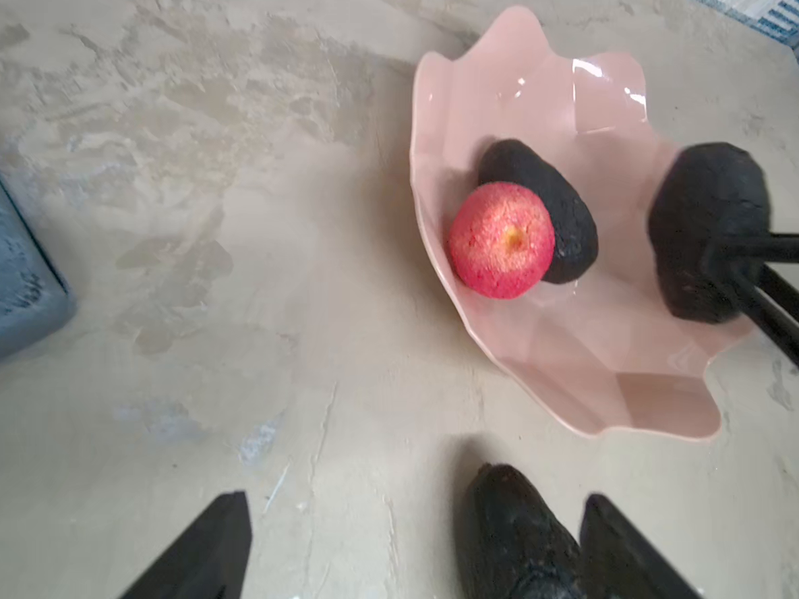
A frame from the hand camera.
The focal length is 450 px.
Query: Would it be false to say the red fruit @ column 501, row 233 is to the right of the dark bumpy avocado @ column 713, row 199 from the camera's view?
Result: yes
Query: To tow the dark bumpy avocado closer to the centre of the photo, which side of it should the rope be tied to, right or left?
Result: left
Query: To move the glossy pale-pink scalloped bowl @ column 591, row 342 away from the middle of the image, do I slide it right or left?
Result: right
